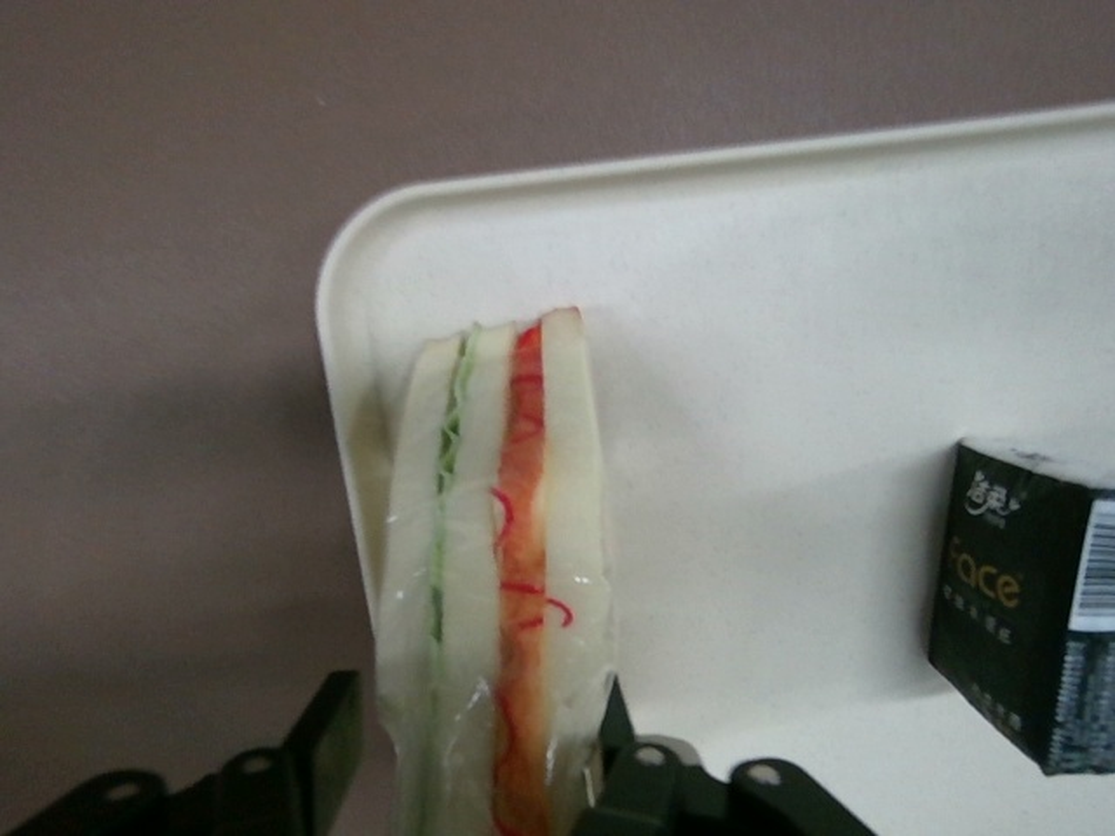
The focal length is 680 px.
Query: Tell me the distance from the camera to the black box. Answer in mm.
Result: 170 mm
